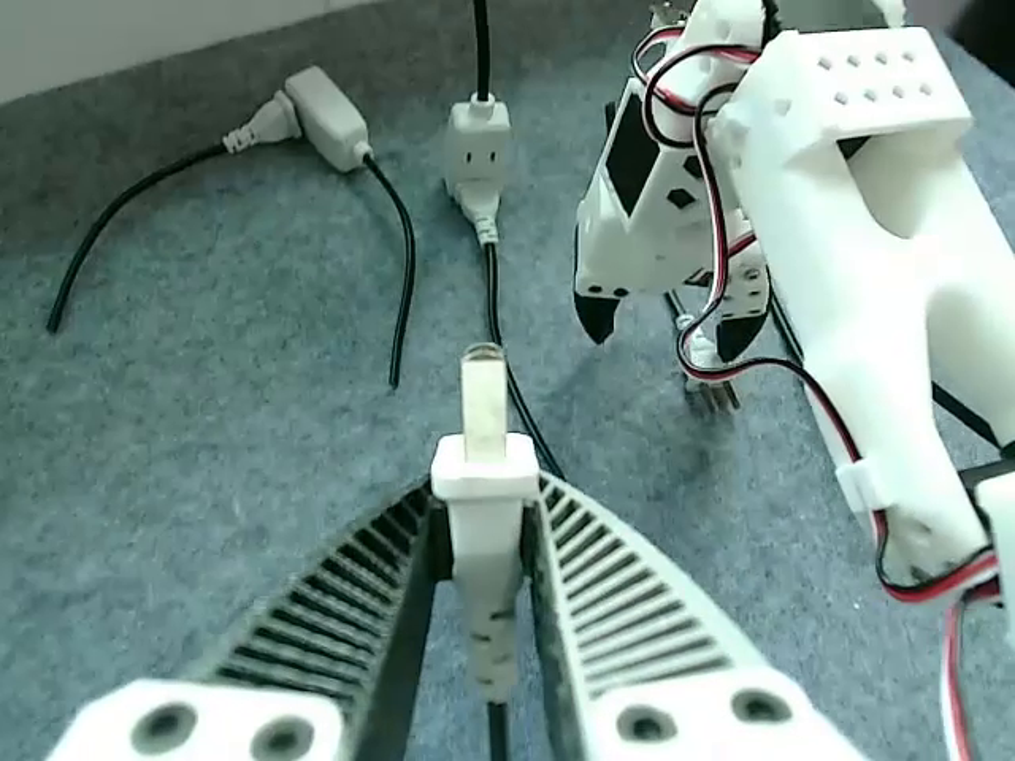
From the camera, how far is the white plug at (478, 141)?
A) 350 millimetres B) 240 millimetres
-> A) 350 millimetres
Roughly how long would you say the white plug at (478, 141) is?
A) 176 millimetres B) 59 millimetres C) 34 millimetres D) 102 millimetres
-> B) 59 millimetres
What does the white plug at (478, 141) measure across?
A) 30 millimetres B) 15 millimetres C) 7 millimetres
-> A) 30 millimetres
